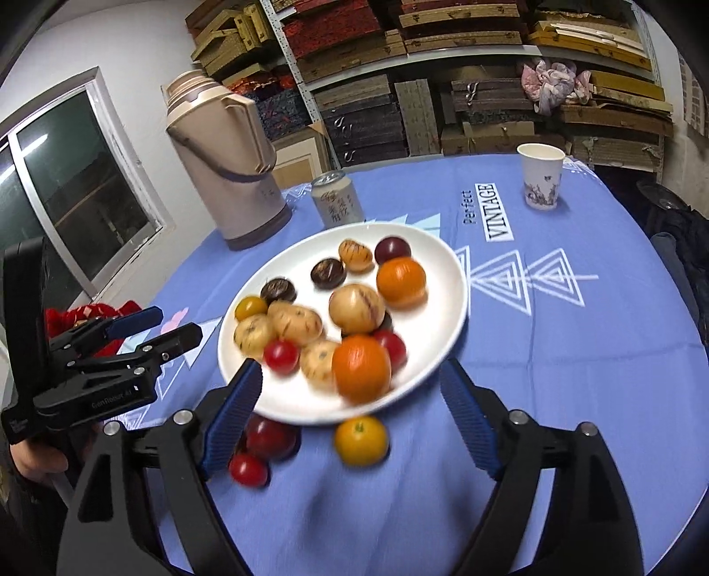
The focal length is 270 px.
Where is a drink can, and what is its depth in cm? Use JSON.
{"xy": [333, 192], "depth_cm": 36.7}
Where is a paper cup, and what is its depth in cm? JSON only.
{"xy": [543, 161], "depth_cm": 25.4}
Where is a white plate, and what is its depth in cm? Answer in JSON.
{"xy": [429, 331], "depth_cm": 22.9}
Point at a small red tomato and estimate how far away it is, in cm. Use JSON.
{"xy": [249, 471], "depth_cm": 16.4}
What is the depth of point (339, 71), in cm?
97.8
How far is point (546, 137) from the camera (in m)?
0.854
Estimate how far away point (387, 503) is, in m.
0.143
